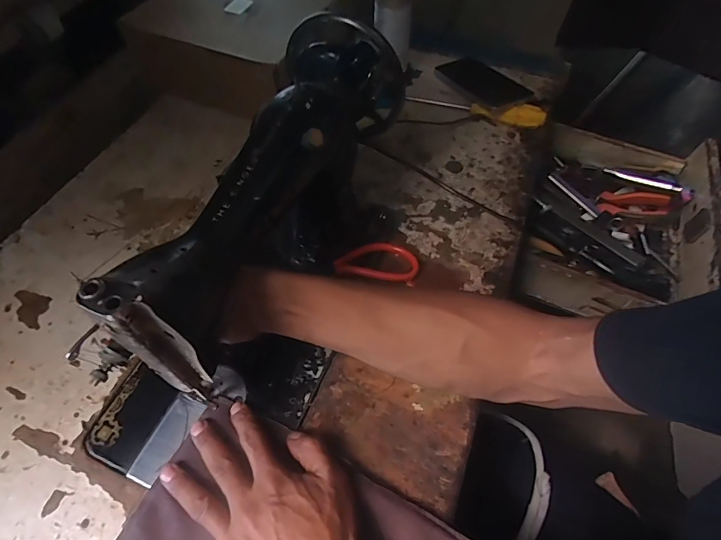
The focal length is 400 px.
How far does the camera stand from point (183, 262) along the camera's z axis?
26.9 cm

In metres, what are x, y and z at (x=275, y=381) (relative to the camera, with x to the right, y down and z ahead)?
(-0.084, 0.110, 0.400)

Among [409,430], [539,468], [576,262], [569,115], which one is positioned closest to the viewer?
[409,430]

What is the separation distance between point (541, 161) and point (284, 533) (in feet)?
1.861

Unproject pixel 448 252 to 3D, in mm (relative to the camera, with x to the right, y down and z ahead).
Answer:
(107, -21, 490)

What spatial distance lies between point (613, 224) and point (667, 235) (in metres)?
0.089

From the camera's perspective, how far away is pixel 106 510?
13.35 inches

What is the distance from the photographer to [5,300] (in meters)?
0.444

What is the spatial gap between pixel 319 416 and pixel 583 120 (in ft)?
4.794

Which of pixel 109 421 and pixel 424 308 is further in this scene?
pixel 109 421

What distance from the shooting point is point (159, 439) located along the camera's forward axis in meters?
0.367

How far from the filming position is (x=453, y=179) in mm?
555

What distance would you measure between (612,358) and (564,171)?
0.333 metres

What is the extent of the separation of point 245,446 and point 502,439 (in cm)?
36.4

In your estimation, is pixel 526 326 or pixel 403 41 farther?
pixel 403 41

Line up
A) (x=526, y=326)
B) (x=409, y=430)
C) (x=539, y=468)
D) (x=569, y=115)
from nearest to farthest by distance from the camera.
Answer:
(x=526, y=326) → (x=409, y=430) → (x=539, y=468) → (x=569, y=115)

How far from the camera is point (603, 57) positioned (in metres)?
1.104

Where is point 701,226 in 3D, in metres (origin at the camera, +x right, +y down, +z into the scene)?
(0.490, -0.062, 0.582)

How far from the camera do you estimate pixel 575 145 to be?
0.717m

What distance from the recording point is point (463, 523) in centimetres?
49.8

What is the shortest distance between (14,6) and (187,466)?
0.599m

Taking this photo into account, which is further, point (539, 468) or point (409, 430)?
point (539, 468)

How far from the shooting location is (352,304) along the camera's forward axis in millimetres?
336
